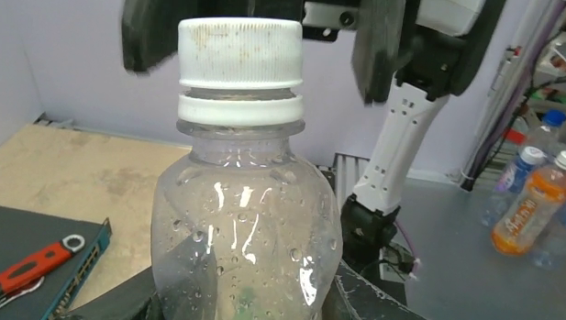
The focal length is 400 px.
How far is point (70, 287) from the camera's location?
0.572 metres

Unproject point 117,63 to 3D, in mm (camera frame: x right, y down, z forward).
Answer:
(-362, -210, 868)

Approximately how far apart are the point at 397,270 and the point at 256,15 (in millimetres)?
615

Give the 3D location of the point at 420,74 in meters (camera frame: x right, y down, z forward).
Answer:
(0.169, -0.104, 0.491)

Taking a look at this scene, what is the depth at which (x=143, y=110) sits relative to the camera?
92.6 centimetres

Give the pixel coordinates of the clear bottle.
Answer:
(248,258)

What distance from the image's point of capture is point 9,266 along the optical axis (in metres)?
0.573

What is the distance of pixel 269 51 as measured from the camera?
89 mm

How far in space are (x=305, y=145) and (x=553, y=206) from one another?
0.507 meters

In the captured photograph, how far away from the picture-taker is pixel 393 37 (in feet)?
0.324

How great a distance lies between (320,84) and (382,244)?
381mm

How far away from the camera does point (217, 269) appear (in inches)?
3.33

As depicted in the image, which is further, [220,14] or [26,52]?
[26,52]

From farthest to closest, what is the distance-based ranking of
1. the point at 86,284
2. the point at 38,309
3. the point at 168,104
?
the point at 168,104 > the point at 86,284 > the point at 38,309

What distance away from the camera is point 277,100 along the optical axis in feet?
0.303

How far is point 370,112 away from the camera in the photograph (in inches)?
34.85

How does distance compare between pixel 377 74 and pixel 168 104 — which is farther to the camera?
pixel 168 104

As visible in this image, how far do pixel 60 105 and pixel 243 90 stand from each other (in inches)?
40.51
